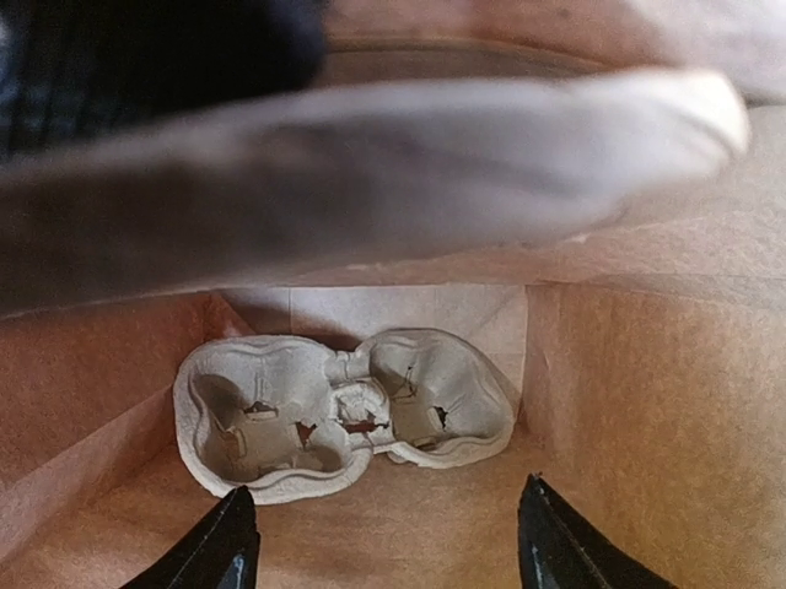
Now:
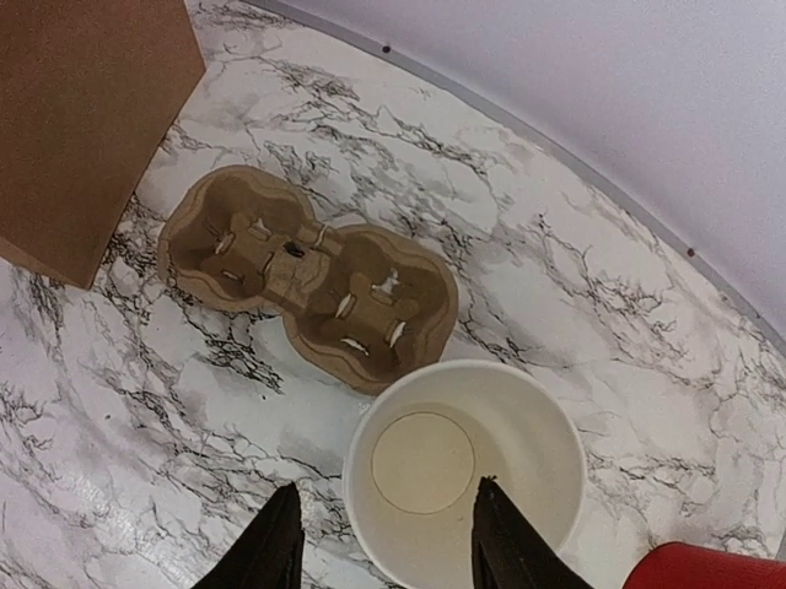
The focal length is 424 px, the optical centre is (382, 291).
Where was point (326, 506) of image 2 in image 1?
hidden
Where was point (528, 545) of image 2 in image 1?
on the gripper
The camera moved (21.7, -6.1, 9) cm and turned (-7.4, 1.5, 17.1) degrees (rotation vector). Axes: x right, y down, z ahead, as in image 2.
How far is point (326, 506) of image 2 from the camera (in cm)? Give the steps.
In image 1: hidden, so can't triangulate
Depth by eye ≈ 26.9 cm
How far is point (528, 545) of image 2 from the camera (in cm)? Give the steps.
In image 1: it moves with the camera, so can't triangulate
Depth by eye ≈ 6.5 cm
